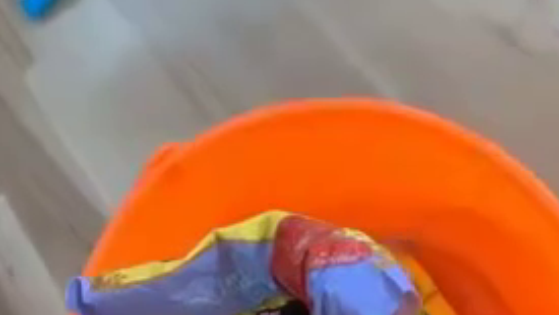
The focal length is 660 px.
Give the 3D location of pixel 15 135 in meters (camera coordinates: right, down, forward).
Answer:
(-0.140, -0.011, 0.355)

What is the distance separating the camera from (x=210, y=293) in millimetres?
115

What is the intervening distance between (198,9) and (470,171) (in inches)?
7.98

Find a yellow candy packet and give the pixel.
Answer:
(269, 311)

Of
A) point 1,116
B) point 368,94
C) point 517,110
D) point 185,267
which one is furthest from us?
point 1,116

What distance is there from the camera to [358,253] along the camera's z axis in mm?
91

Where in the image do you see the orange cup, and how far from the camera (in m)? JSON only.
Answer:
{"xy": [551, 289], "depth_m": 0.172}

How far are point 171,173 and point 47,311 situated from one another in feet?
0.559

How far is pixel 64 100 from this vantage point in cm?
35.1

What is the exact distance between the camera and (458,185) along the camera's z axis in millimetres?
188

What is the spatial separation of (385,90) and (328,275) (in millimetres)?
216

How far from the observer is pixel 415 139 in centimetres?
17.9

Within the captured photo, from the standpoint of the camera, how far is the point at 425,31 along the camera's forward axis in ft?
0.975

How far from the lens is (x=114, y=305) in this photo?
0.123 meters

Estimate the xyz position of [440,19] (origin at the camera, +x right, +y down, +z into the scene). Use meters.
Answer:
(0.071, -0.060, 0.297)

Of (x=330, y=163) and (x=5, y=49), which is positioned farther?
(x=5, y=49)

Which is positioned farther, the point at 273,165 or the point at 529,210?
the point at 273,165

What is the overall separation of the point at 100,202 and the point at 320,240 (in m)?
0.250

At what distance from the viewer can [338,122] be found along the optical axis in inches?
7.25
